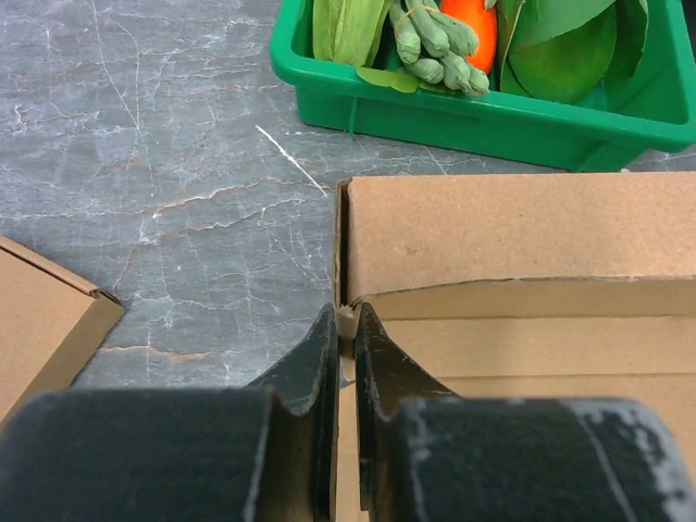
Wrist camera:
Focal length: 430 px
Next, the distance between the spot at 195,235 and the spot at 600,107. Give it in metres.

0.298 metres

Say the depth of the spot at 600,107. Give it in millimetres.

311 millimetres

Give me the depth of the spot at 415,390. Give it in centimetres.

7.8 centimetres

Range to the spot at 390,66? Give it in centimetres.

29.6 centimetres

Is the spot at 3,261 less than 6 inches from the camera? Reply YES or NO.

NO

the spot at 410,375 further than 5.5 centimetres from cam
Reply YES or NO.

YES

